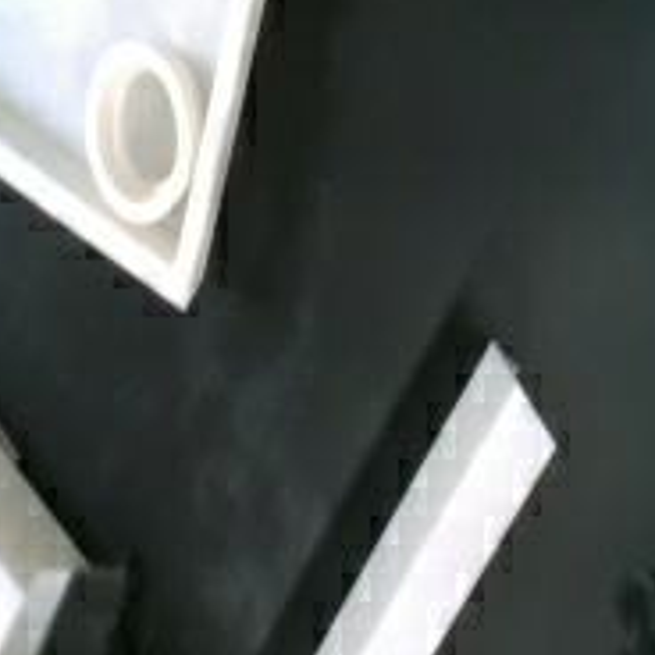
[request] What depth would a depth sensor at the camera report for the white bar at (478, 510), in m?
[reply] 0.198 m
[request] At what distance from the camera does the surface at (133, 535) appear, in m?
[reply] 0.232 m
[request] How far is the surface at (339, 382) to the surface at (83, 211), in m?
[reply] 0.098 m
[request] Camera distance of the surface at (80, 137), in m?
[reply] 0.206 m
